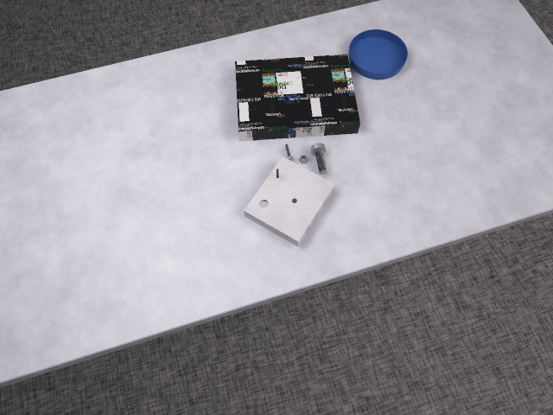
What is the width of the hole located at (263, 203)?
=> about 17 mm
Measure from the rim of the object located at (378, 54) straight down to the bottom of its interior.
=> about 20 mm
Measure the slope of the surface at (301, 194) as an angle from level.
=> about 0 deg
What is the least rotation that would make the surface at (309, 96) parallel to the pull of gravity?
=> about 90 deg
